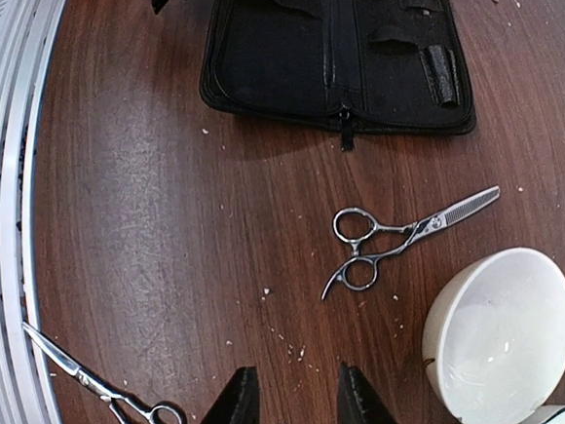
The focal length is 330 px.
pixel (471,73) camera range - 25.2 centimetres.
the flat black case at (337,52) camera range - 23.4 centimetres.
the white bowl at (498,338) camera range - 20.0 centimetres.
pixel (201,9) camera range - 25.2 centimetres.
